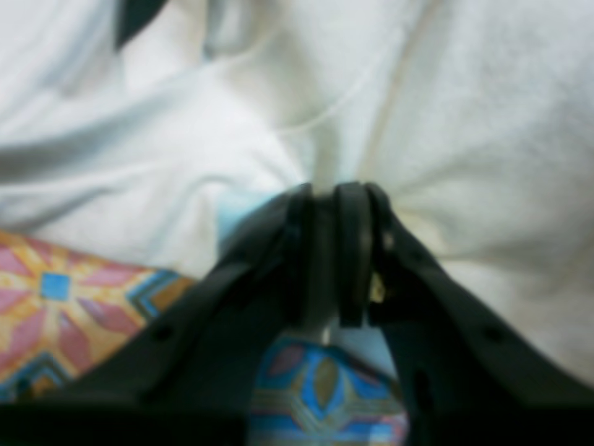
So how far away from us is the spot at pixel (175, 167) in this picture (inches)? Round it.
5
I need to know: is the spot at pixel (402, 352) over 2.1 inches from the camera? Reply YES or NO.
YES
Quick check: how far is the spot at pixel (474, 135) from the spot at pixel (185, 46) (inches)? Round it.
4
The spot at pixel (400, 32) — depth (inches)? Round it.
5
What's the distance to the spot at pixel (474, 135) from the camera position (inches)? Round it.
5
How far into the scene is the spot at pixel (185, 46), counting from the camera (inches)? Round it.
5
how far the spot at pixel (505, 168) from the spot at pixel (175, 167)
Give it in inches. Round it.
5
